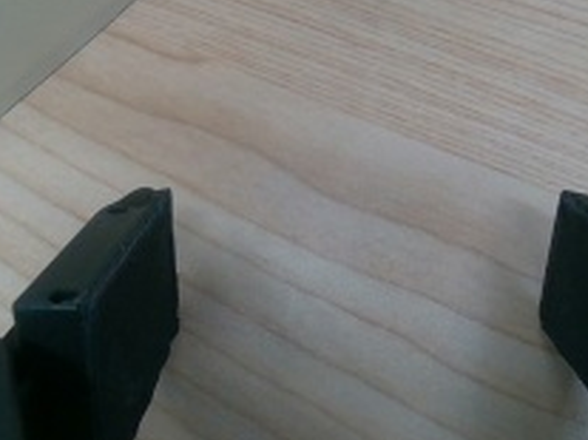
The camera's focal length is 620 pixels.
Q1. How far from the camera would you say the spot at (333, 44) is? Report lengths in inches. Answer in JSON.
A1. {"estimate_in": 5.4}

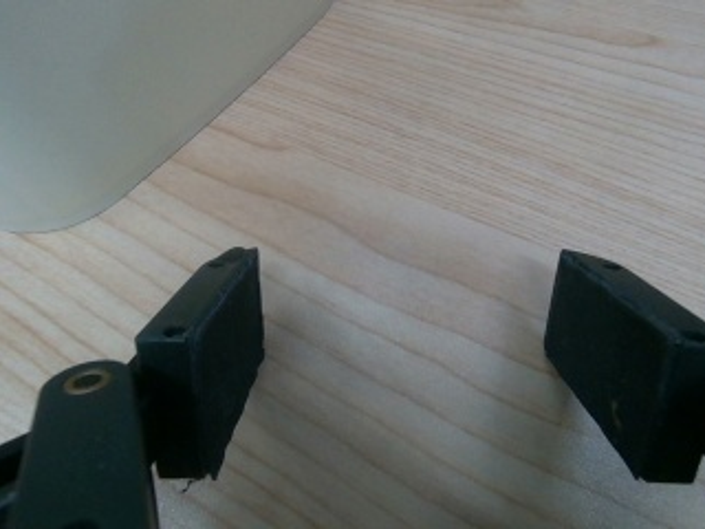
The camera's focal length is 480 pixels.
Q2. How far from the camera would you say the spot at (562, 25) is? Report lengths in inches. Answer in JSON.
A2. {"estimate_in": 6.3}

